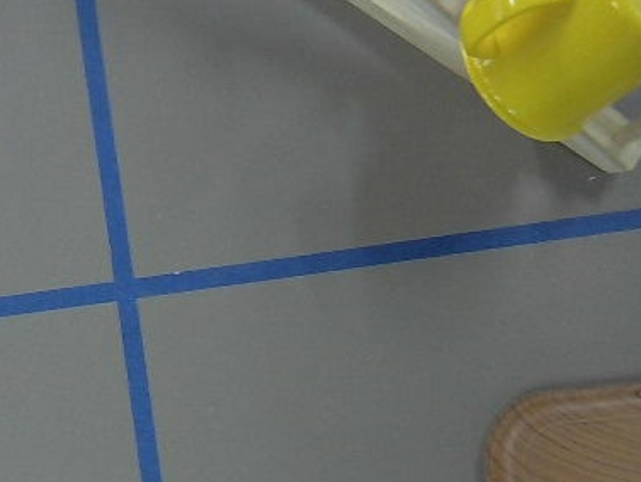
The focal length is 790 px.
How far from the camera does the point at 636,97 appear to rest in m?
0.42

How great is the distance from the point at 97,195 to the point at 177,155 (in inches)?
1.76

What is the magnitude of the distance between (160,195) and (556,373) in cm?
21.5

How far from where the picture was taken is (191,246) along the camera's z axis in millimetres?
391

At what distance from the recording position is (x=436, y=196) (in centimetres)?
40.6

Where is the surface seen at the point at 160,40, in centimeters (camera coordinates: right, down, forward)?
(-8.2, -10.2, 40.4)

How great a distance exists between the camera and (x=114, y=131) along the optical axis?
39.5 cm

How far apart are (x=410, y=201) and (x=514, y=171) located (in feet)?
0.18

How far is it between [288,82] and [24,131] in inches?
5.35

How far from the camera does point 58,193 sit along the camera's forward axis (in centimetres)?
38.8

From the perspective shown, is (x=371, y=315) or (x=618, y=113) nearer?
(x=371, y=315)

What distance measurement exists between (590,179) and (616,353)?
0.286ft

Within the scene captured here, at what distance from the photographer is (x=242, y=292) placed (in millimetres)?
390

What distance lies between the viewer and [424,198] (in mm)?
405

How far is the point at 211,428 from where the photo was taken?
14.91 inches

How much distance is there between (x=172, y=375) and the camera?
0.38m

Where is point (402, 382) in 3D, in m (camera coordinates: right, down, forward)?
(0.040, 0.070, 0.391)

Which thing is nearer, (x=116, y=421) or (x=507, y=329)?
(x=116, y=421)

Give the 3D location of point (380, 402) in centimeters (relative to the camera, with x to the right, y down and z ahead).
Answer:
(2.9, 7.9, 38.8)

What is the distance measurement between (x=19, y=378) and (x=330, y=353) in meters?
0.15

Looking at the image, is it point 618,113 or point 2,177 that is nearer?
point 2,177
